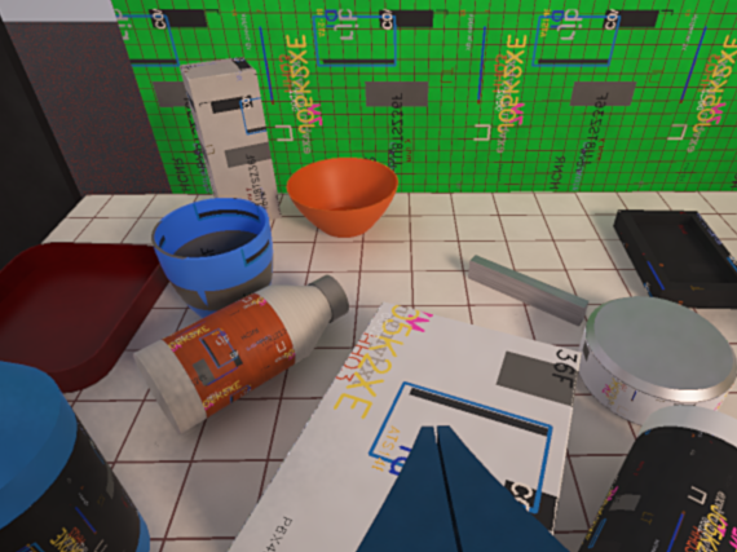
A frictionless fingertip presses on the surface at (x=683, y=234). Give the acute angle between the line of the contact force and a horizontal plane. Approximately 90°
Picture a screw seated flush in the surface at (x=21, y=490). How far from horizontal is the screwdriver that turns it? Approximately 0°
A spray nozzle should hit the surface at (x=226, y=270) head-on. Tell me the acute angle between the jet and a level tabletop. Approximately 2°
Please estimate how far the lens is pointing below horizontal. Approximately 39°
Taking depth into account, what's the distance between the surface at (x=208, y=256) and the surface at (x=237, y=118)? Approximately 11cm
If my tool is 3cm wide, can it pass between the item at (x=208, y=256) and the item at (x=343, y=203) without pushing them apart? Yes
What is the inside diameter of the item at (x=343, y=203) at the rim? Approximately 9cm
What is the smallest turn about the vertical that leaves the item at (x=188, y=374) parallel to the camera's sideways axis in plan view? Approximately 40°
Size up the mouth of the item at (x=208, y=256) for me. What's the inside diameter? Approximately 7cm
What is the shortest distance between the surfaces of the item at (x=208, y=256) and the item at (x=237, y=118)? Approximately 6cm
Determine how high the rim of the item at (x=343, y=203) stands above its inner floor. Approximately 4cm
